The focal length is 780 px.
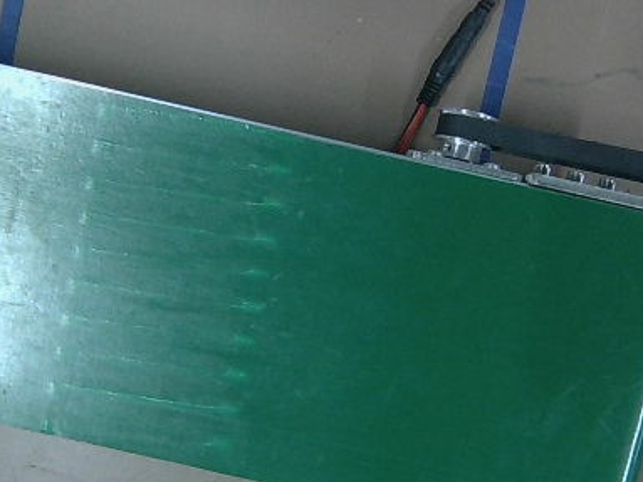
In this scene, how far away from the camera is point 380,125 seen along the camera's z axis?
1.275 ft

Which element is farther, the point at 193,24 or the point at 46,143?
the point at 193,24

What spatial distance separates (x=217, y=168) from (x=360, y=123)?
9.2cm

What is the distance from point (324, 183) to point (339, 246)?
0.088 feet

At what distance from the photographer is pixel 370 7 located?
1.266ft

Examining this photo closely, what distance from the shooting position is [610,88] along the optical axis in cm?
38.5

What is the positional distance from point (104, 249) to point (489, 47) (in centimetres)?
20.7

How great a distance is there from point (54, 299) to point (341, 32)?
7.30 inches

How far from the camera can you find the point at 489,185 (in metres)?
0.323

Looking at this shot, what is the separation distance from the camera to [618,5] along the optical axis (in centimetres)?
38.3

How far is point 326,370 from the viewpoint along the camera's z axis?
0.330 meters

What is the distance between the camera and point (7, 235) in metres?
0.334

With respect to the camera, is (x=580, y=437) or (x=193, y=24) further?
(x=193, y=24)

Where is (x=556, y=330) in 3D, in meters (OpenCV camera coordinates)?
(0.100, 0.038, 0.326)

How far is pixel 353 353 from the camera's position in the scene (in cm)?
33.0

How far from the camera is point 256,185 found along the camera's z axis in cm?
32.7

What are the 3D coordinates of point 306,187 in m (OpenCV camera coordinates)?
(-0.006, -0.022, 0.326)

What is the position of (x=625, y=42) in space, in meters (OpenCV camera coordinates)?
(0.149, -0.097, 0.383)

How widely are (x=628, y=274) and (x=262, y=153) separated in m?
0.162

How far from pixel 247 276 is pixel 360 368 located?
0.062 meters

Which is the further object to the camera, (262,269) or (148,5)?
(148,5)
